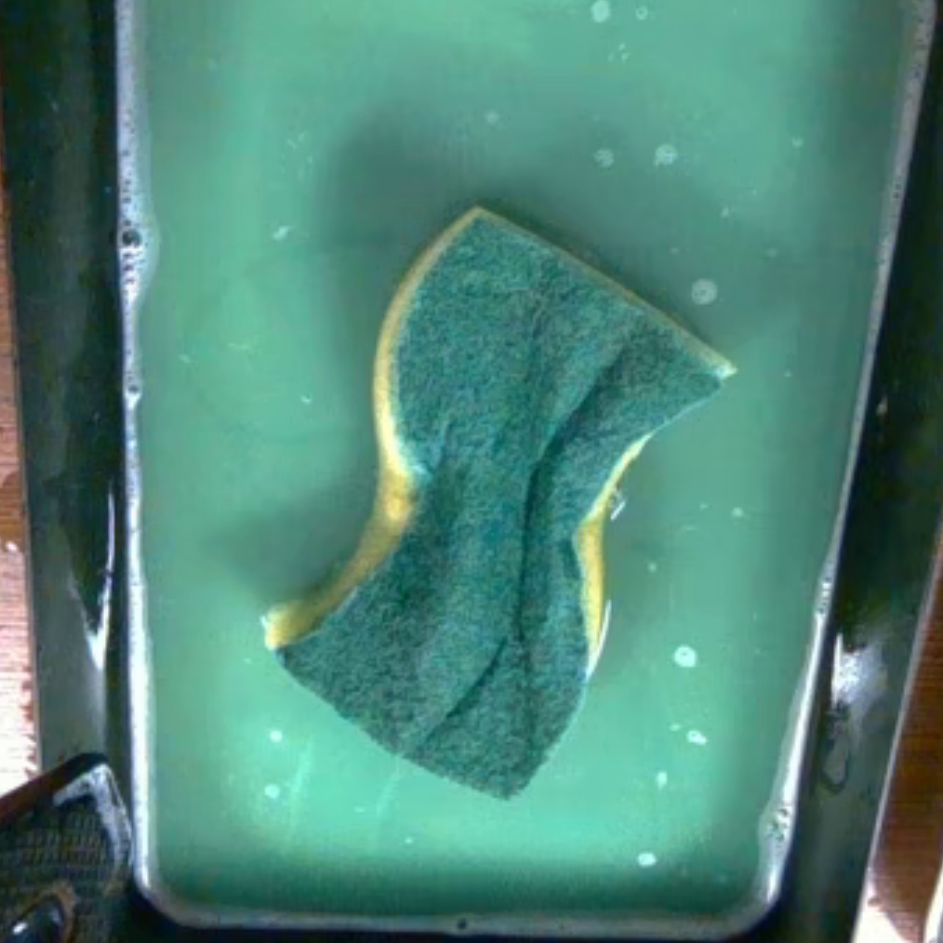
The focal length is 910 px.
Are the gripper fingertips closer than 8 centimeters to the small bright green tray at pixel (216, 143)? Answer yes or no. No
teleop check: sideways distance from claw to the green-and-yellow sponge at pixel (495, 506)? Left 1.9 centimeters
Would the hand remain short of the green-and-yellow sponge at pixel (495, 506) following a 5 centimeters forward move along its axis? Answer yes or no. Yes
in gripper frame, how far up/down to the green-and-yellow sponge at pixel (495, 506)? Down 2.3 centimeters
